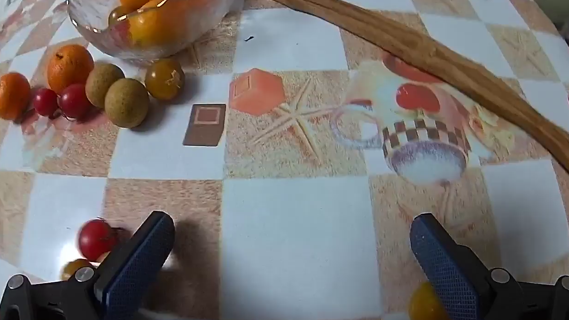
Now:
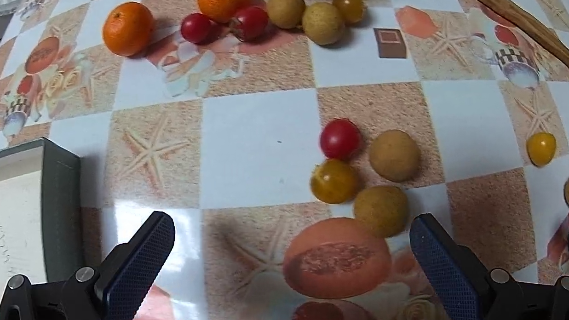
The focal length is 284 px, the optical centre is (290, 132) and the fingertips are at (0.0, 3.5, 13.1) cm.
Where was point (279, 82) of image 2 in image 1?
[83, 167]
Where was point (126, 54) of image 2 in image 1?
[10, 119]
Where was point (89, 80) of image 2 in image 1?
out of view
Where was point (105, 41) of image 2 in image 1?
out of view
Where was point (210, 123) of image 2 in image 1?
[34, 197]
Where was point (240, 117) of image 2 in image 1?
[51, 196]
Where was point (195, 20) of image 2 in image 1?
[43, 95]
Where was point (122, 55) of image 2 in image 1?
[7, 119]
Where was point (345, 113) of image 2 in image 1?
[123, 212]
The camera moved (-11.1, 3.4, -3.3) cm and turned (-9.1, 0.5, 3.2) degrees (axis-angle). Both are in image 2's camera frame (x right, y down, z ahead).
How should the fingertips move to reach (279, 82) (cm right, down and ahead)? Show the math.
Same point in image 1: (83, 167)
Lens distortion: too large to triangulate
Estimated depth ≈ 16.2 cm
Right of the camera = (x - centre x) · depth / focal length = (279 - 290) · 16.2 / 284 = -0.6 cm
Down from the camera = (y - centre y) · depth / focal length = (82 - 132) · 16.2 / 284 = -2.9 cm
From the fingertips = (right, down, depth) - fingertips = (-0.6, -2.9, 16.2) - (0.0, 3.5, 13.1) = (-0.6, -6.4, 3.1) cm
Would closing now pinch that exact spot? no
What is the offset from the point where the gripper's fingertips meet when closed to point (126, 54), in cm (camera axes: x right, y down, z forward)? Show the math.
Same point in image 1: (10, 119)
Lens distortion: too large to triangulate
Estimated depth ≈ 16.5 cm
Right of the camera ≈ -11.2 cm
Down from the camera ≈ -5.3 cm
From the fingertips = (right, down, depth) - fingertips = (-11.2, -5.3, 16.5) - (0.0, 3.5, 13.1) = (-11.2, -8.8, 3.4) cm
Would closing now pinch that exact spot? no
